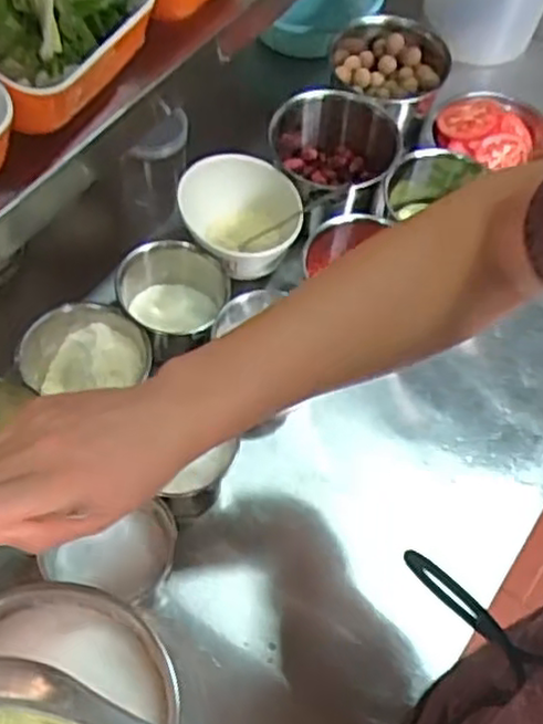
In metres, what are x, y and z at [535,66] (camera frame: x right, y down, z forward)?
(0.384, -0.429, 1.150)

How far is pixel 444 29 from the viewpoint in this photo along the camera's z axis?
1205mm

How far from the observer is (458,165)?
0.946 metres

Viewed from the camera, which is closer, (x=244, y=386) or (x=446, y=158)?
(x=244, y=386)

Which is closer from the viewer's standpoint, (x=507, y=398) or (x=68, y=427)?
(x=68, y=427)

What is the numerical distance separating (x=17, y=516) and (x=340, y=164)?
71.3cm

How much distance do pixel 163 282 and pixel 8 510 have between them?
0.508 m

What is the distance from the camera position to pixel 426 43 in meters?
0.995

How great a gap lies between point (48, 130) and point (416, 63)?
1.917ft

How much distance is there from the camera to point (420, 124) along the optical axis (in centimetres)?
100.1

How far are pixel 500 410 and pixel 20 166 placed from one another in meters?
0.556

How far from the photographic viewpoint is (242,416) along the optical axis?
1.553ft

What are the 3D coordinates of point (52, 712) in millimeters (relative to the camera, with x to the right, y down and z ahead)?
(-122, 195, 411)

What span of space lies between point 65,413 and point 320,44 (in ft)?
2.713

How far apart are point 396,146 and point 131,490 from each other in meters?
0.672

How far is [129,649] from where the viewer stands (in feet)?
1.963

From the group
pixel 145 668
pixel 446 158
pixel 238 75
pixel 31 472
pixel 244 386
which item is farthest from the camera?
pixel 238 75

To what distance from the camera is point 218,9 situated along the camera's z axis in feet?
2.356

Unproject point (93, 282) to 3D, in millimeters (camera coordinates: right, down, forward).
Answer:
(-232, -103, 991)

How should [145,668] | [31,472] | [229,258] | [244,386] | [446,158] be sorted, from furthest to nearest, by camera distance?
[446,158], [229,258], [145,668], [244,386], [31,472]

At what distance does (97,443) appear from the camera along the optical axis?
17.07 inches

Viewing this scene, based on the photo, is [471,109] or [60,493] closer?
[60,493]

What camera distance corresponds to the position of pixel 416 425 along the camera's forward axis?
0.846 metres
